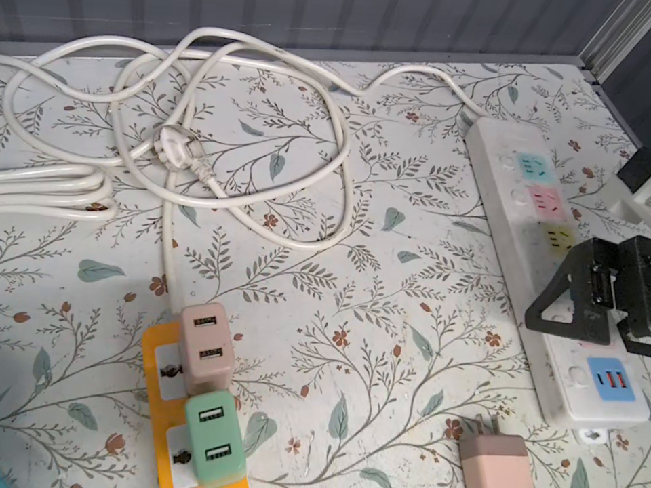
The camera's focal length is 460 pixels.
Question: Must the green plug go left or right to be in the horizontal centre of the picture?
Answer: right

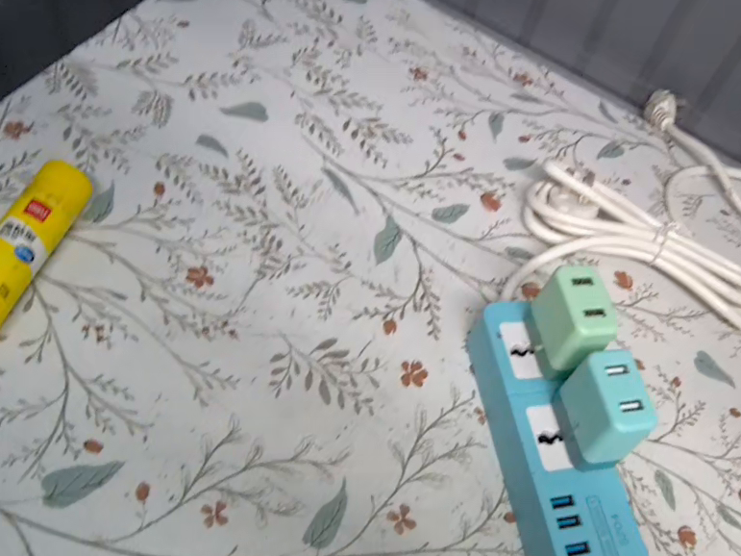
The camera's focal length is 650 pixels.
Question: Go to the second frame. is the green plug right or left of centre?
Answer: right

